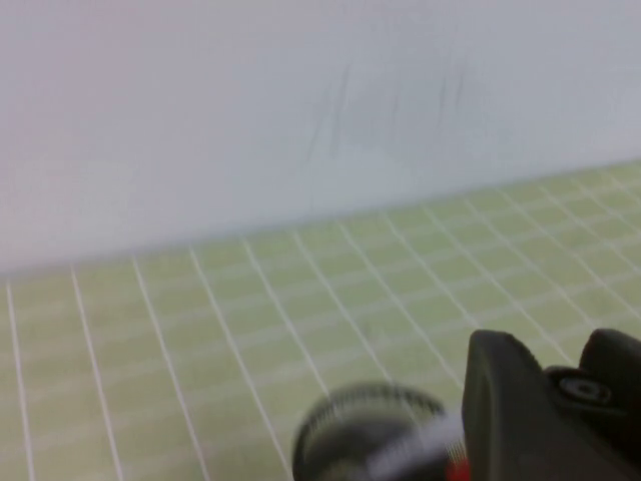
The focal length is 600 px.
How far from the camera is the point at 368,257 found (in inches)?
21.56

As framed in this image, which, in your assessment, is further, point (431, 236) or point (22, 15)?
point (431, 236)

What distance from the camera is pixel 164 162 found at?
48.3 cm

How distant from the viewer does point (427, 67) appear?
51.8 cm

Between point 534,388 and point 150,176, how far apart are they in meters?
0.436

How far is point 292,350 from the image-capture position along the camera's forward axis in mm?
459

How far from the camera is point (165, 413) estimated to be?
408 mm

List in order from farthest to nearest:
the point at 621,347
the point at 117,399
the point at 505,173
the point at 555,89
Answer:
1. the point at 505,173
2. the point at 555,89
3. the point at 117,399
4. the point at 621,347

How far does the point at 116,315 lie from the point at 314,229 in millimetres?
196

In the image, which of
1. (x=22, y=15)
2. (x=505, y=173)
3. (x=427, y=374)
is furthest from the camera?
(x=505, y=173)

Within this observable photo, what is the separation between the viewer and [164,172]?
48.9cm

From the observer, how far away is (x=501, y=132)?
1.987 feet

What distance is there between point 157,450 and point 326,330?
0.504ft

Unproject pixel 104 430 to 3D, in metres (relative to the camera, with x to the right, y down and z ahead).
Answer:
(-0.135, 0.117, 0.394)

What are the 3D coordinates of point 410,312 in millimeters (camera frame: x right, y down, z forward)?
(79, 52, 498)

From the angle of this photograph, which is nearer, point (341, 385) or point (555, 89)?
point (341, 385)

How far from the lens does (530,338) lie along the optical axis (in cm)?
48.7

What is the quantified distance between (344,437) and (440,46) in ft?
1.141

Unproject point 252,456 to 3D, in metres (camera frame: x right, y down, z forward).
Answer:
(-0.039, 0.133, 0.389)

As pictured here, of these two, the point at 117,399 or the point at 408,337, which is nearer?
the point at 117,399

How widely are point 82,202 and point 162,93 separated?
0.111 meters

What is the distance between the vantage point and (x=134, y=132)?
1.495ft

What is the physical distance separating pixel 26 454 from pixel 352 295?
26.2 centimetres
